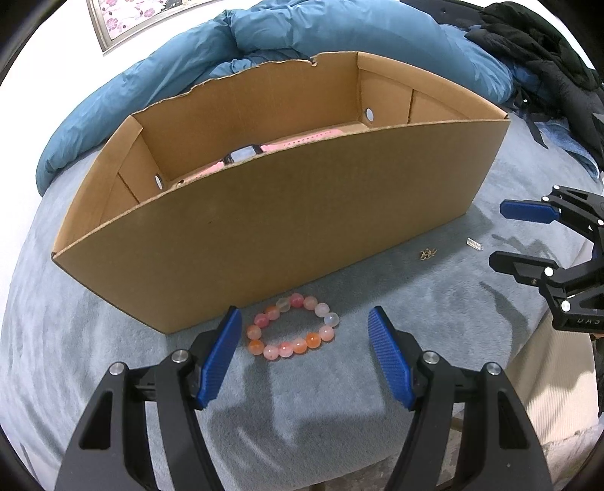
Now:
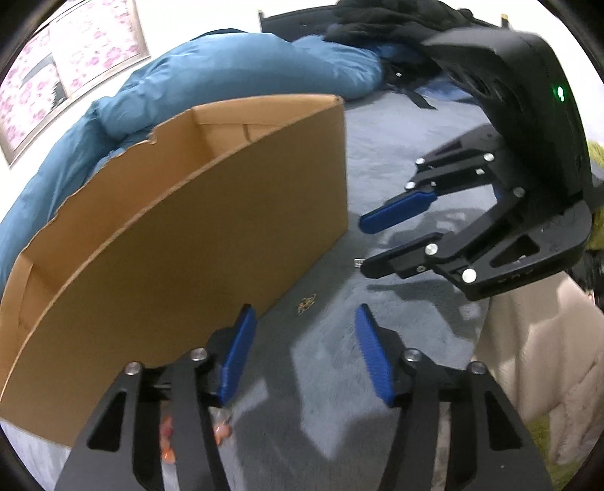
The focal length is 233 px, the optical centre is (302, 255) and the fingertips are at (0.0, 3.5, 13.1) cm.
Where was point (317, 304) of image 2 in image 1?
[434, 258]
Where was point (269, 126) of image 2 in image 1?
[442, 104]
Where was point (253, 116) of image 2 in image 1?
[428, 88]
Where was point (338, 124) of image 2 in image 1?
[505, 136]
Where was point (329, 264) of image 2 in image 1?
[446, 234]
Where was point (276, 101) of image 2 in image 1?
[456, 89]
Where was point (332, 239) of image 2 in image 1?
[451, 217]
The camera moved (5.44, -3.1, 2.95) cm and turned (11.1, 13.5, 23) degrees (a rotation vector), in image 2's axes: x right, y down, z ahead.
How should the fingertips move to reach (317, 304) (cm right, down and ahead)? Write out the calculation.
Match in image 1: (434, 258)
Lens distortion: too large to triangulate
Depth ~ 15.4 cm
Right of the camera = (x - centre x) * depth / focal length = (317 - 302) * 15.4 / 233 = 1.0 cm
Down from the camera = (y - centre y) * depth / focal length = (304 - 255) * 15.4 / 233 = 3.2 cm
Offset = (right, down, depth) - fingertips = (1.0, 3.2, 15.4) - (0.0, 3.5, 13.1) = (1.0, -0.3, 2.3) cm
Between the fingers? no
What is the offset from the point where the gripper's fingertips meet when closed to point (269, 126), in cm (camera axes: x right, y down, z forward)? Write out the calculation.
Match in image 1: (442, 104)
Lens distortion: too large to triangulate
Depth ~ 17.0 cm
Right of the camera ~ -2.7 cm
Down from the camera ~ -10.6 cm
Offset = (right, down, depth) - fingertips = (-2.7, -10.6, 17.0) - (0.0, 3.5, 13.1) = (-2.7, -14.1, 3.9) cm
Between the fingers? no
